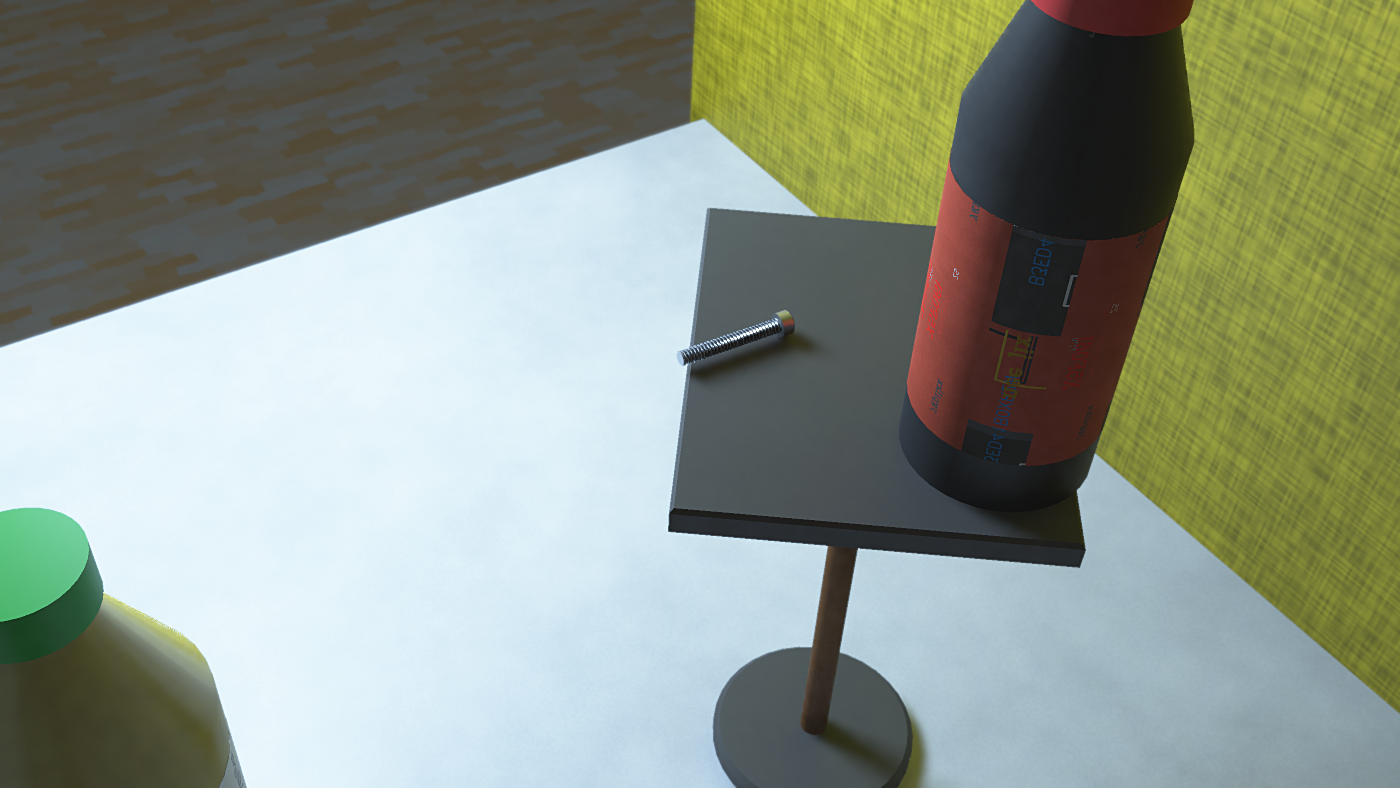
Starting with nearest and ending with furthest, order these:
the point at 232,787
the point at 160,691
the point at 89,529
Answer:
the point at 160,691, the point at 232,787, the point at 89,529

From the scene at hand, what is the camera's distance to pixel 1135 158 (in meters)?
0.271

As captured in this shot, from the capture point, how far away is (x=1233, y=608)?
53.0cm

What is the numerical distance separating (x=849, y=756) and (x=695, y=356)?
0.562 ft

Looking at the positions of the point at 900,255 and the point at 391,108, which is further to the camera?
the point at 391,108

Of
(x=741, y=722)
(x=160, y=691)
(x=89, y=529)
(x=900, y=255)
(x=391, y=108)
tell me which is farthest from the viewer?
(x=391, y=108)

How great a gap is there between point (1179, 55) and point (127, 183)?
6.285 feet

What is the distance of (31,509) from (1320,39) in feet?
1.204

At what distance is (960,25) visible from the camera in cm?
56.2

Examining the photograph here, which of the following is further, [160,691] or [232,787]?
[232,787]

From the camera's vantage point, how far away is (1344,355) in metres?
0.466

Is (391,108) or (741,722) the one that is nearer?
(741,722)

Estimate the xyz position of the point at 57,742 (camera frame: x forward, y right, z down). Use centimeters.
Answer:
(30.4, -13.2, 7.2)

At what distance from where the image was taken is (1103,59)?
26.3 cm

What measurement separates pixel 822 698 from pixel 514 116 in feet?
5.810

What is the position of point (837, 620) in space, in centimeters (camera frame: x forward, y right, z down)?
(43.4, 4.0, 6.6)

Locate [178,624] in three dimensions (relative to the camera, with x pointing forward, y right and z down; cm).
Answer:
(50.4, -17.8, 7.9)

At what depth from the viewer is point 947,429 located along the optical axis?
1.062 ft

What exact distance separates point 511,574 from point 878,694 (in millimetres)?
137

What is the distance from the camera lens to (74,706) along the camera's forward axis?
0.303 m

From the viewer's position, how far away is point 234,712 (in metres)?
0.480

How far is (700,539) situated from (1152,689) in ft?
0.543

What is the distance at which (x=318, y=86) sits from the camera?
7.115 ft
